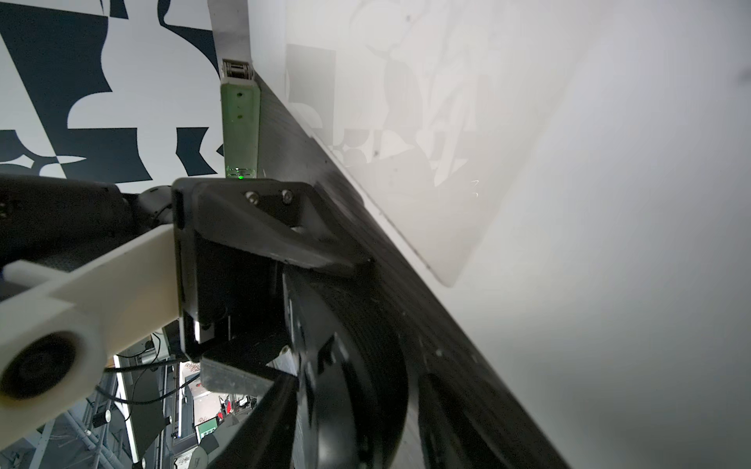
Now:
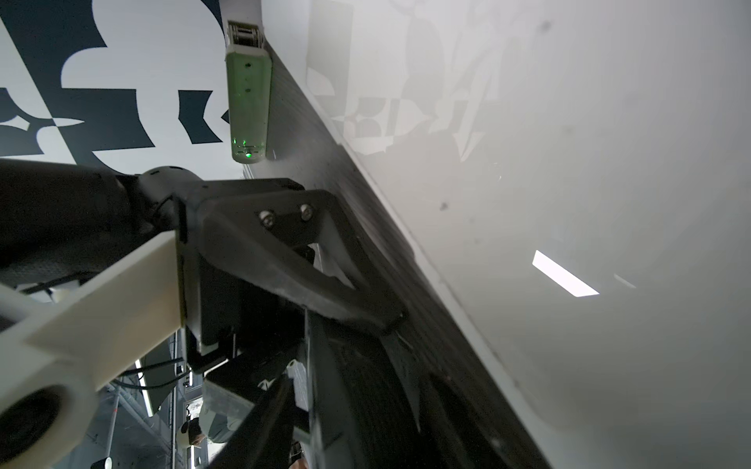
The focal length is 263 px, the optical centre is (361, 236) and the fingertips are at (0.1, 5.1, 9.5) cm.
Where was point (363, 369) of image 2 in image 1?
[342, 297]
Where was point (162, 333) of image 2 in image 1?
[162, 316]
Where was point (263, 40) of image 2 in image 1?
[253, 74]
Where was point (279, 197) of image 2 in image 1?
[262, 184]
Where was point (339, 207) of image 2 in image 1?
[318, 194]
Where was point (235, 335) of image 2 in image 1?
[230, 318]
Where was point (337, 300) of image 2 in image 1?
[313, 250]
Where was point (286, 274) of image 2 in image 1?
[269, 234]
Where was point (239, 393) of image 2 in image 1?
[234, 365]
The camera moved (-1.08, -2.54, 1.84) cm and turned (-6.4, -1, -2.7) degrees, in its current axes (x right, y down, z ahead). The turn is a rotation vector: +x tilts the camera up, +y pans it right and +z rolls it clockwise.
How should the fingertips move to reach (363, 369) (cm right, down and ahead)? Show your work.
In image 1: (342, 297)
Lens distortion: small
Corrected for the turn = (342, 297) rotated by (6.4, 1, 2.7) degrees = (345, 266)
Shift in y = 266 − 369 = -103 px
Pixels from centre = 266 − 236 = 30 px
Depth = (focal length × move down − pixels from centre × move ahead) / shift = (263 × (-2.54) − 30 × 1.84) / (-103) = (-668.02 − 55.2) / (-103) = -723.22 / (-103) = 7.0 cm
Right of the camera ≈ 0.0 cm
Down from the camera ≈ 3.3 cm
From the fingertips = (right, down, depth) − fingertips = (0.0, 3.3, 7.0) − (0.1, 5.1, 9.5) = (-0.1, -1.8, -2.5) cm
Between the fingers? no
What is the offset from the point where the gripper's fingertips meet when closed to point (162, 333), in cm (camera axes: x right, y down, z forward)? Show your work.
In image 1: (162, 316)
Lens distortion: small
Corrected for the turn = (162, 316) rotated by (6.4, 1, 2.7) degrees = (171, 275)
Shift in y = 275 − 333 = -58 px
Pixels from centre = 275 − 236 = 39 px
Depth = (focal length × move down − pixels from centre × move ahead) / shift = (263 × (-2.54) − 39 × 1.84) / (-58) = (-668.02 − 71.76) / (-58) = -739.78 / (-58) = 12.8 cm
Right of the camera ≈ -9.7 cm
Down from the camera ≈ 4.4 cm
From the fingertips = (right, down, depth) − fingertips = (-9.7, 4.4, 12.8) − (0.1, 5.1, 9.5) = (-9.8, -0.7, 3.3) cm
Between the fingers? no
